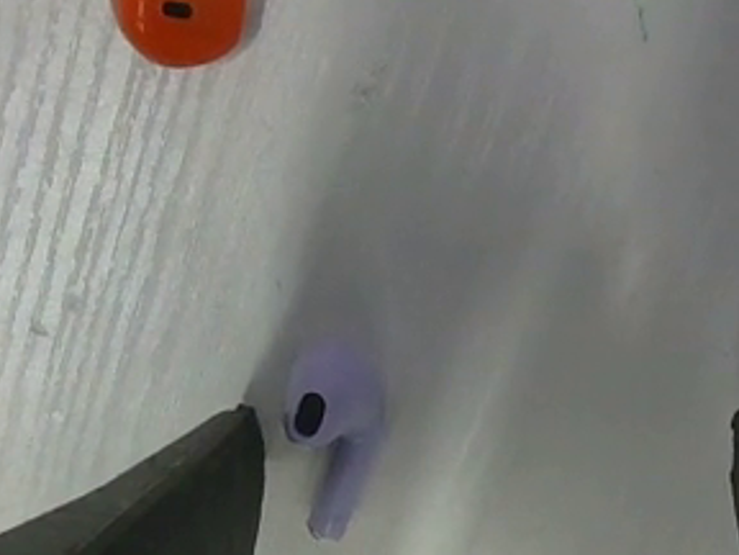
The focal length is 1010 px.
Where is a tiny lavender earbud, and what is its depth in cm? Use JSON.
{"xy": [334, 394], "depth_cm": 15.1}
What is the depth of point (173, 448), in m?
0.124
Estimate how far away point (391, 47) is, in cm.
13.7
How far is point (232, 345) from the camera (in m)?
0.148
